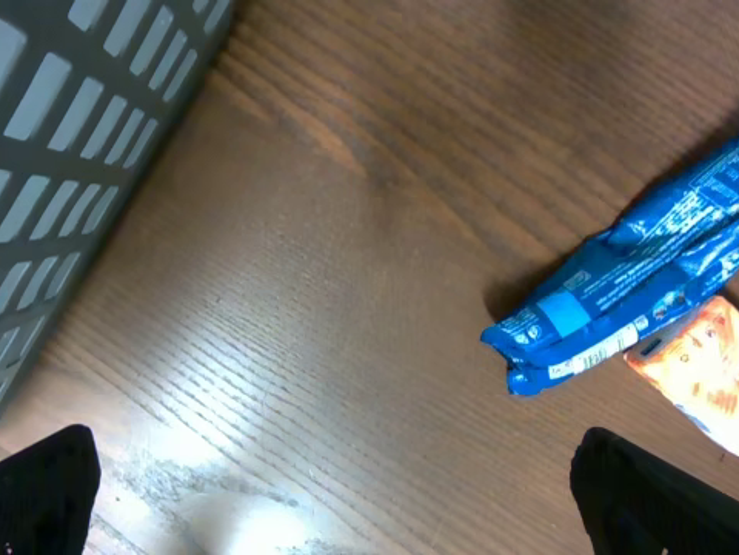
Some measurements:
> Find: distance between gripper tips and the packet at pixel x=730, y=378.
9.9 inches
